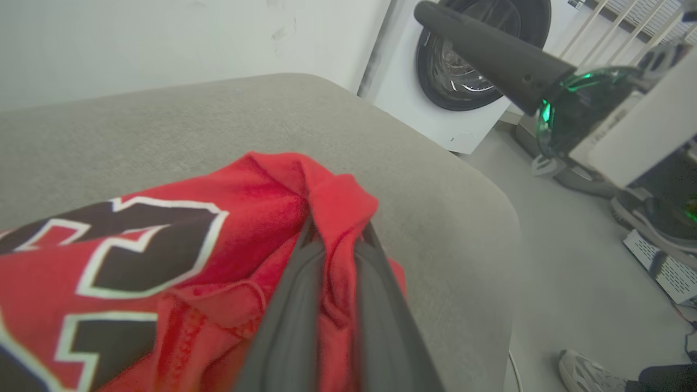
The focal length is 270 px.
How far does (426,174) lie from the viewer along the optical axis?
388mm

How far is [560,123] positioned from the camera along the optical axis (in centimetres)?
11.8

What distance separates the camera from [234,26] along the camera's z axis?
521 mm

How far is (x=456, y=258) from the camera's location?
286 mm

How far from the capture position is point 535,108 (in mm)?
124

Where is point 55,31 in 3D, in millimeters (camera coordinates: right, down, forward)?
(-389, -210, 329)

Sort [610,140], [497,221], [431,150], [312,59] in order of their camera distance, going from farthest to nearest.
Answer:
[312,59]
[431,150]
[497,221]
[610,140]

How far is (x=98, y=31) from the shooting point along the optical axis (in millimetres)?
366

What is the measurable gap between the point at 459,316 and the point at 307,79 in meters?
0.47

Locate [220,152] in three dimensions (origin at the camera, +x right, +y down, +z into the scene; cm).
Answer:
(-12.6, -3.6, 26.7)

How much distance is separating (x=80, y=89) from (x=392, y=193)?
19.45 inches

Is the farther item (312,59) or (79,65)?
(312,59)

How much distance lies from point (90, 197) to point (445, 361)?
28.9 centimetres

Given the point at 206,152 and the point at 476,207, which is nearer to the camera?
the point at 206,152

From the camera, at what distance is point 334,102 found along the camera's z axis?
467 mm

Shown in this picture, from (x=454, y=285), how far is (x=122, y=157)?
0.32 metres

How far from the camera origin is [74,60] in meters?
0.36
